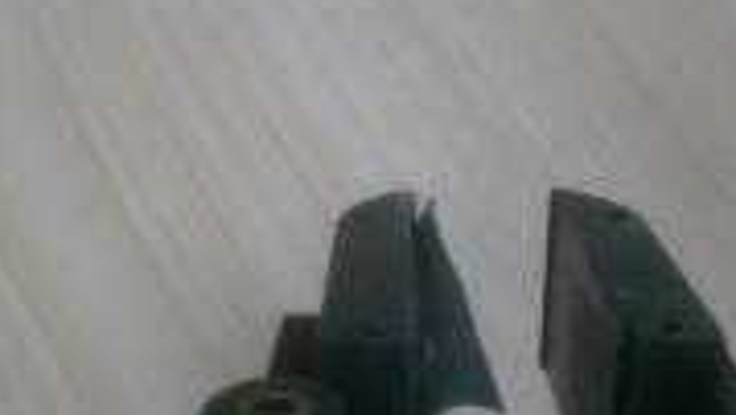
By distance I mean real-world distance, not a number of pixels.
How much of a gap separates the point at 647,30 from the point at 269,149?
0.252 ft

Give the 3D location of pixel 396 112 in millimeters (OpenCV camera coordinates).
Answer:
(5, -17, 162)

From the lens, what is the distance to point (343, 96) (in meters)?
0.163

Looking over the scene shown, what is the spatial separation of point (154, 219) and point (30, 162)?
0.077 feet

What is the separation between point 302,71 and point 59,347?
6.3cm

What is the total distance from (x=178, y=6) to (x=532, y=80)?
0.219ft

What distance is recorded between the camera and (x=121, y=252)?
0.151m

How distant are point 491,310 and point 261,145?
49mm

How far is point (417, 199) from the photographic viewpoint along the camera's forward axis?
0.518 ft

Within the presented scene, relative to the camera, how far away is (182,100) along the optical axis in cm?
16.0

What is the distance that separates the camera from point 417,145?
0.528ft

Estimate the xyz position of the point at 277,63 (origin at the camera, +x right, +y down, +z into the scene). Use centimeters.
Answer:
(-1.6, -2.6, 16.3)

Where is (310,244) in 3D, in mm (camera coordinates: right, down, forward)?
(-10, 6, 154)

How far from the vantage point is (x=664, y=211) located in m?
0.161

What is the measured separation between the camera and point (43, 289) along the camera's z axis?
0.148 metres

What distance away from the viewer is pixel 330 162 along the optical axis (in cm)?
15.9

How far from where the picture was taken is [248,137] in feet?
0.521

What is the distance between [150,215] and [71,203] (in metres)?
0.013
